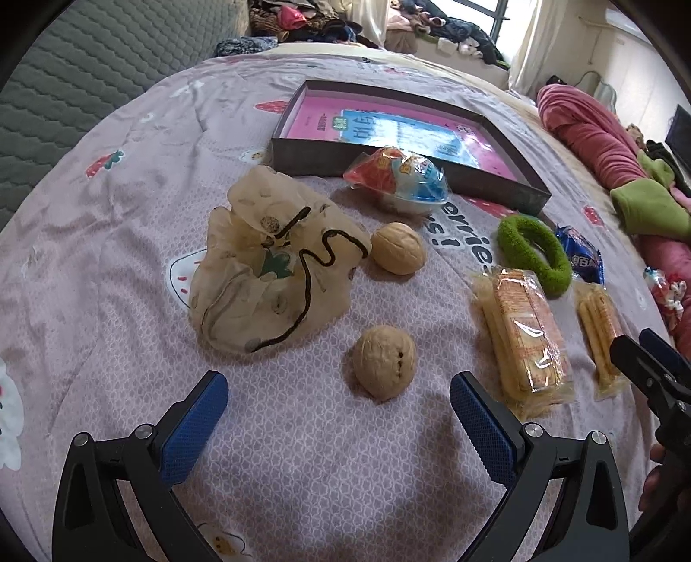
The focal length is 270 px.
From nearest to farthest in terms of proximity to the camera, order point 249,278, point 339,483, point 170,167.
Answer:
point 339,483
point 249,278
point 170,167

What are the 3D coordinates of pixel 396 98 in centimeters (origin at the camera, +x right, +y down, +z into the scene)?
(8.6, -30.9, 32.7)

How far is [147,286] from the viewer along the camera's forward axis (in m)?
0.127

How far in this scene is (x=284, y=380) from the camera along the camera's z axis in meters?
0.113

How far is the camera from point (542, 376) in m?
0.097

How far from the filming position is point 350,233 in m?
0.122

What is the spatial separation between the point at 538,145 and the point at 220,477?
70.6 centimetres

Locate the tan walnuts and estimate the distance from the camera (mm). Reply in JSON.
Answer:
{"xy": [385, 367], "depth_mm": 109}

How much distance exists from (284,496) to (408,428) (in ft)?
0.200

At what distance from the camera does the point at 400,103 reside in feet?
1.089

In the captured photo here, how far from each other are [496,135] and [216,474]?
491 mm

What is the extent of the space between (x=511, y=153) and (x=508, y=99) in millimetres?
1003

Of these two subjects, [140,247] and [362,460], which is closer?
[362,460]

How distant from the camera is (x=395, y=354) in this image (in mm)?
111

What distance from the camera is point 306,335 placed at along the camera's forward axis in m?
0.125

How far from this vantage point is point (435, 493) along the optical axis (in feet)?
0.285

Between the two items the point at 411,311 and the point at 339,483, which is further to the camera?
the point at 411,311

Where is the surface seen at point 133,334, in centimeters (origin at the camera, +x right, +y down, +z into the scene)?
(-11.2, 2.1, 11.1)
